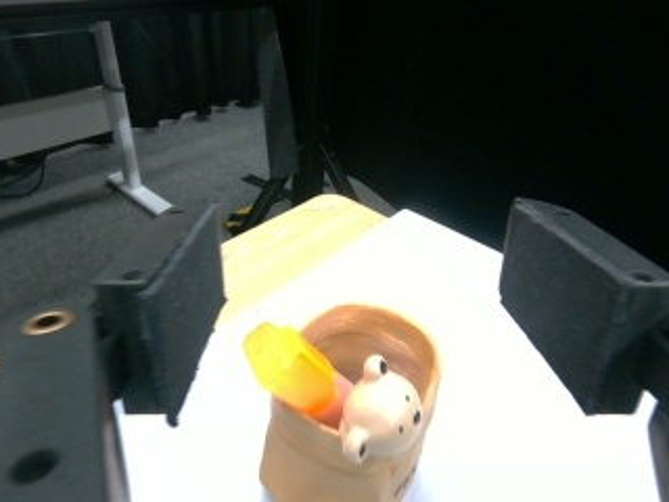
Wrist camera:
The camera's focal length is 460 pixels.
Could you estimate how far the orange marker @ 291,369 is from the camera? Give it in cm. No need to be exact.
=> 16 cm.
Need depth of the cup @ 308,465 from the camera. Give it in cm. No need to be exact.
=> Around 18 cm.
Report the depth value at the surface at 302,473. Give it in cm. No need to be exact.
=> Roughly 19 cm from the viewpoint.
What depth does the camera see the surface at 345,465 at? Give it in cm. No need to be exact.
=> Around 17 cm.
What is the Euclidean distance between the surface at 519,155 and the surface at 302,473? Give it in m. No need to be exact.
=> My estimate is 0.94 m.
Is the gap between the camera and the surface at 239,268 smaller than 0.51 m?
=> Yep
